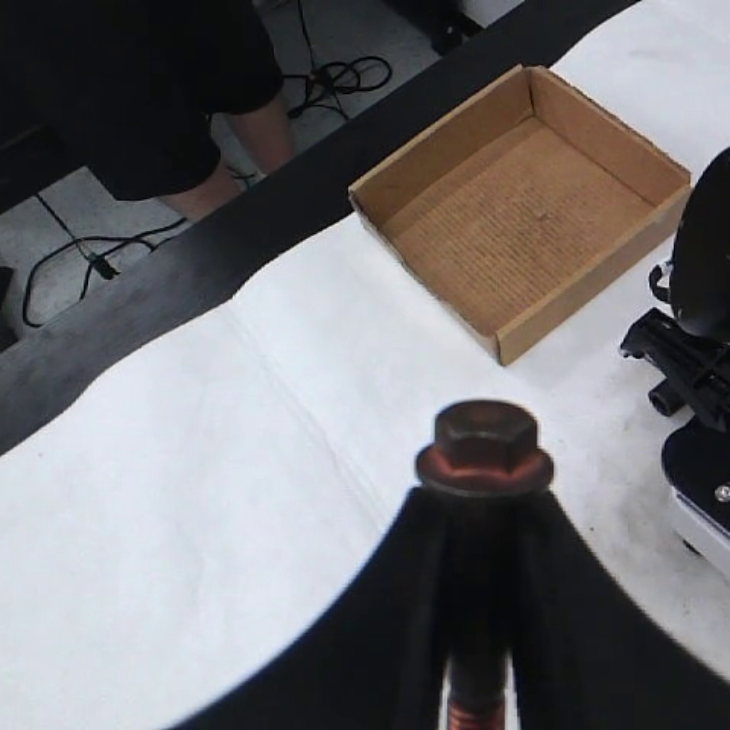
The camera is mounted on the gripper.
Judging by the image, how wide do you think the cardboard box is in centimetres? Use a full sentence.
The width of the cardboard box is 16.3 cm.
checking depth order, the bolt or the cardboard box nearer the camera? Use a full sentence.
Between the cardboard box and the bolt, the nearer to the camera turns out to be the bolt.
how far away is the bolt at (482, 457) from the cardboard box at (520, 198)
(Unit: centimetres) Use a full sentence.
A straight line from the cardboard box to the bolt would be 41.8 cm long.
